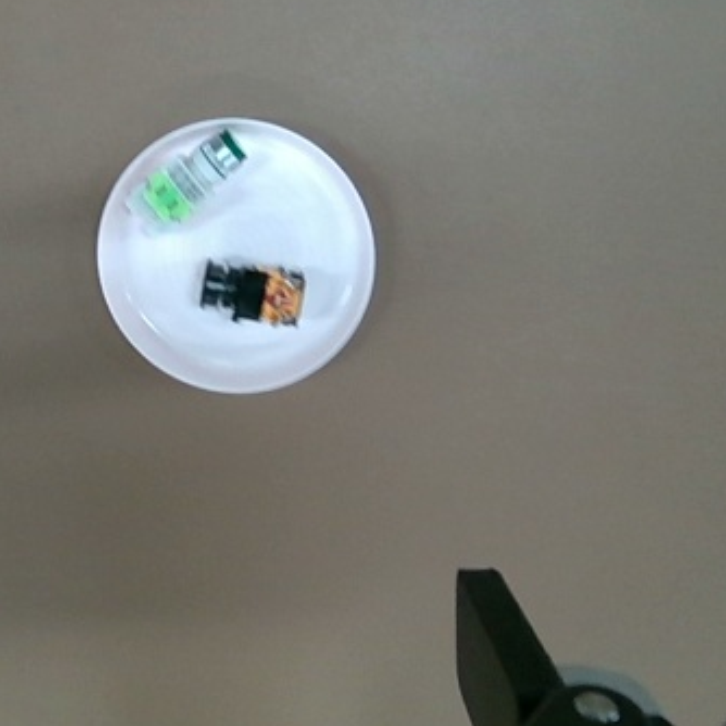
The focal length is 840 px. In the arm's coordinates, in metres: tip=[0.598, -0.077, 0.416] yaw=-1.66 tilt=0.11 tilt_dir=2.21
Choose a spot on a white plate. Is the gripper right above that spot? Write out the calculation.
White plate: at (290, 211)
Where the gripper would land: (293, 251)
Offset right in the picture ≈ -0.002 m
Offset up in the picture ≈ 0.027 m
Picture right, in the arm's axes = (cos(yaw), sin(yaw)) = (cos(-1.66), sin(-1.66)) = (-0.089, -0.996)
Picture up, in the arm's axes = (-sin(yaw), cos(yaw)) = (0.996, -0.089)
Move = offset right × picture right + offset up × picture up = -0.002 × (-0.089, -0.996) + 0.027 × (0.996, -0.089) = (0.027, 0.000) m
Goal = tip + move = (0.598, -0.077) + (0.027, 0.000) = (0.625, -0.077) m
Distance to move = √(0.027² + 0.000²) = 0.027 m
Lined up (within 0.02 m)? 0.027 ≥ 0.02, so no
